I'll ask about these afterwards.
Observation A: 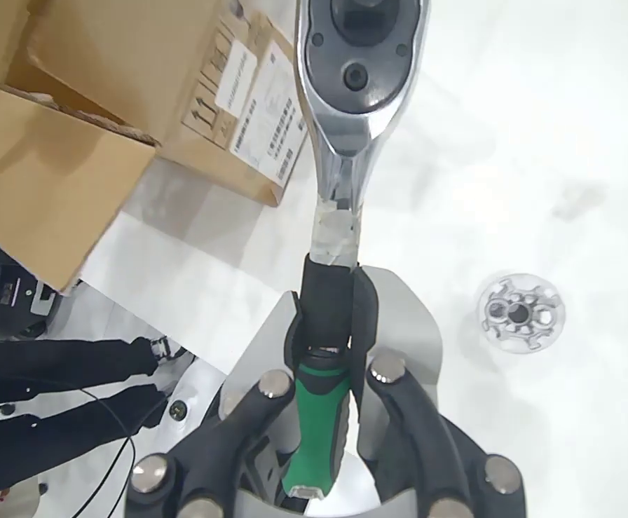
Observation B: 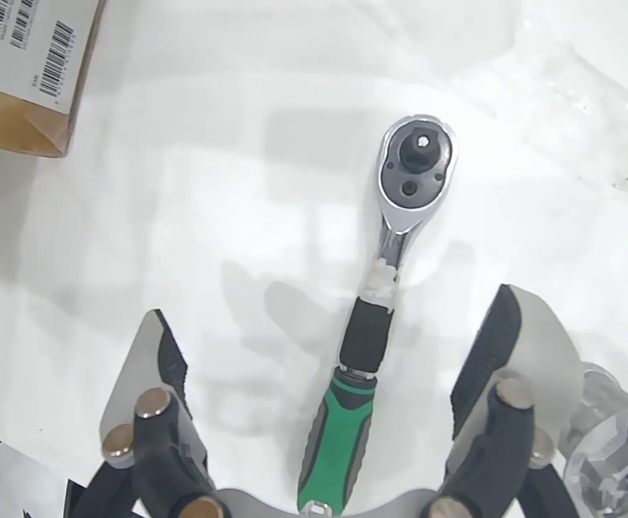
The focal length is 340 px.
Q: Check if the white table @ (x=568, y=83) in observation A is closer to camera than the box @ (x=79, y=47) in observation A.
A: no
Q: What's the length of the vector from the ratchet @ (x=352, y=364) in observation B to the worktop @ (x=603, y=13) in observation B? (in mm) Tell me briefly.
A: Around 195 mm, point to point.
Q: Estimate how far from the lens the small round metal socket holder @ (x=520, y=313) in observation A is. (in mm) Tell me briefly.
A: Estimated at 236 mm.
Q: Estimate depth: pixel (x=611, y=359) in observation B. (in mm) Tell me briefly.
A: Maybe 146 mm.
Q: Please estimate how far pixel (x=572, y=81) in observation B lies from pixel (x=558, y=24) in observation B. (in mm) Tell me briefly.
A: 26 mm or so.
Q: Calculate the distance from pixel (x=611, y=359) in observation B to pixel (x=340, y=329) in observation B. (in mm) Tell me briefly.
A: It's about 135 mm.
